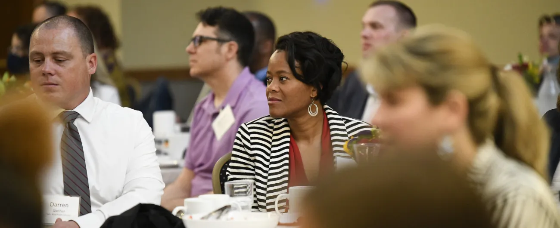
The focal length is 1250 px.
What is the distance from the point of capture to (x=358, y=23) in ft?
49.9

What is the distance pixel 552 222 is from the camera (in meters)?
2.53

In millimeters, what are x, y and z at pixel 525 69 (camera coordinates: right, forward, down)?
(1861, 9461, -341)

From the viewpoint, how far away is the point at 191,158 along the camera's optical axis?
24.1 ft

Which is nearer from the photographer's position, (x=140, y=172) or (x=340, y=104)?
(x=140, y=172)

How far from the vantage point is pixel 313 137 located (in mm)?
5199

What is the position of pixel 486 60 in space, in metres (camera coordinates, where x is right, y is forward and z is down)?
(0.46, 2.77, -0.12)

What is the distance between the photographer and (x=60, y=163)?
14.4 ft

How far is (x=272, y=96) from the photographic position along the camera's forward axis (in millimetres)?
5191

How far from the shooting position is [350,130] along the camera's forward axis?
16.7 feet

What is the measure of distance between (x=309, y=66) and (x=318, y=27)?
10.6 m

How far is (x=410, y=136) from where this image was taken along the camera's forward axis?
2.49 m

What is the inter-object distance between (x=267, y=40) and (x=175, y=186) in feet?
8.51

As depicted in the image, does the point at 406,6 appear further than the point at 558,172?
Yes

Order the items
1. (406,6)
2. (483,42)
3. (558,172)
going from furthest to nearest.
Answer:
(483,42) > (406,6) > (558,172)

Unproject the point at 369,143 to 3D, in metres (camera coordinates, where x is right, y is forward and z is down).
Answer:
(0.31, 4.24, 0.10)

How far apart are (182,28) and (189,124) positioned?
17.3 feet

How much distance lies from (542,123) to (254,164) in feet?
7.06

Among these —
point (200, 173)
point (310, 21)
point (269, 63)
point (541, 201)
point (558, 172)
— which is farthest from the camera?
point (310, 21)

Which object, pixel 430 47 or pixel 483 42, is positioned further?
pixel 483 42

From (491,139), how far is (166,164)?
17.4 feet

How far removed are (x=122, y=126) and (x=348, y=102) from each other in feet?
15.2

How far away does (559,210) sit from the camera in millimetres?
2709
